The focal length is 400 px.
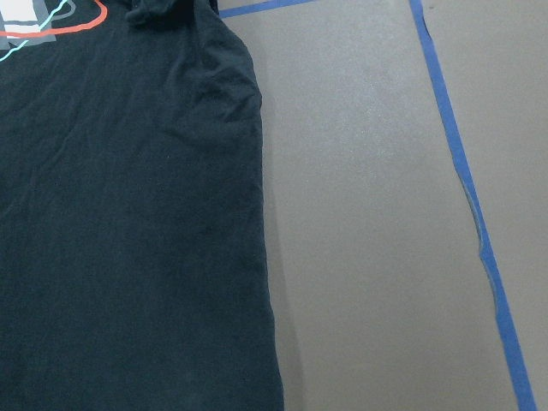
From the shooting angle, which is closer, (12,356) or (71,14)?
(12,356)

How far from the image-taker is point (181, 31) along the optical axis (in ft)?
1.21

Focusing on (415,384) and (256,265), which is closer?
(415,384)

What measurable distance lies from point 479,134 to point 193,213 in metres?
0.22

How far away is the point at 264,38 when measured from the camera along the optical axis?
36.0 centimetres

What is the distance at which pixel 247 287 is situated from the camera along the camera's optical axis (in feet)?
0.91

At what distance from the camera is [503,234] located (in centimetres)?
26.9

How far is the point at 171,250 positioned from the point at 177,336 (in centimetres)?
6.2

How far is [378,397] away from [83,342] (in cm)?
20.5

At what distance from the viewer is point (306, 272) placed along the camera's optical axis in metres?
0.28

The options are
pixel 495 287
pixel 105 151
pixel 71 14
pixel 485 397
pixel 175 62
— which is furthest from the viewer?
pixel 71 14

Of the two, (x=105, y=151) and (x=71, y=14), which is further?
(x=71, y=14)

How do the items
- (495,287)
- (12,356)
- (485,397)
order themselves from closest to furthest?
1. (485,397)
2. (495,287)
3. (12,356)

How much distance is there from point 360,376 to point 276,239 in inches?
4.21

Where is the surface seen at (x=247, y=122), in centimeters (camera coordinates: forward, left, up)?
(32.3, 2.2, 6.7)

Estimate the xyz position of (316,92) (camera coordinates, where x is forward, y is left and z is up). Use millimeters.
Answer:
(331, -35, 94)

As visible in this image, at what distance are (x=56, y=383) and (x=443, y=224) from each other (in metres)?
0.29

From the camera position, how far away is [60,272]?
0.30m

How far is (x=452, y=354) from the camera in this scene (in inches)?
9.78

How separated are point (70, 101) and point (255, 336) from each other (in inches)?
10.49

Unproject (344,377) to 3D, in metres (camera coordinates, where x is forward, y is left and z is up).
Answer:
(0.253, -0.044, -0.111)

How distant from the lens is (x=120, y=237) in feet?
1.00

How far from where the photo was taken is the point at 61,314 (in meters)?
0.29
